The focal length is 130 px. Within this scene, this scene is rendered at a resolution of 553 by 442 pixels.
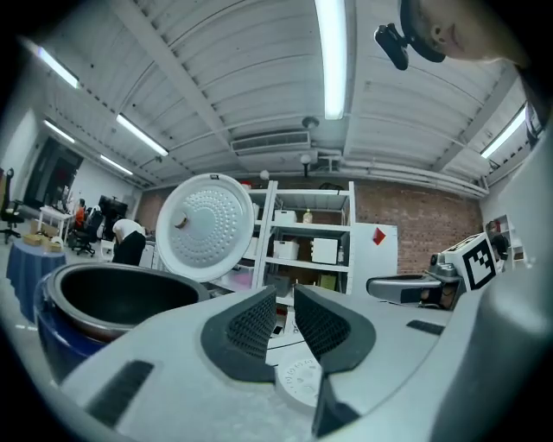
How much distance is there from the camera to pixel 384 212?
72.06 inches

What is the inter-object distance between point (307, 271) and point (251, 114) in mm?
2434

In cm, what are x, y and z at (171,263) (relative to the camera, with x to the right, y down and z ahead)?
(-25.1, 9.8, 23.7)

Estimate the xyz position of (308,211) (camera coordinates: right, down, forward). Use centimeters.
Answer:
(31.3, -12.0, 155.9)

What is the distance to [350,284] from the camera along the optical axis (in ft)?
3.721

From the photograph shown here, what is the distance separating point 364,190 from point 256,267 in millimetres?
2077

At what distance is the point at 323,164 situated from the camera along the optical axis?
2.129 m

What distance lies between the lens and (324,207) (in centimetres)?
194.1

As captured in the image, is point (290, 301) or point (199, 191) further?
point (290, 301)

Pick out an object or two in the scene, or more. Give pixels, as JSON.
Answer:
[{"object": "tray", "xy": [298, 386]}]

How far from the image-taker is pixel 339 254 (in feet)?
4.633

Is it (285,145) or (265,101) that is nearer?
(265,101)

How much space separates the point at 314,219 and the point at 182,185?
1926mm

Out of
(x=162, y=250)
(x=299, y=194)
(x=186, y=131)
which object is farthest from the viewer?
(x=186, y=131)

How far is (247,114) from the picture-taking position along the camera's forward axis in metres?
1.539

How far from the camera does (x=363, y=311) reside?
71 millimetres

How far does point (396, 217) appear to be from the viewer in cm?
176.9

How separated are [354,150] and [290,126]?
1157 mm
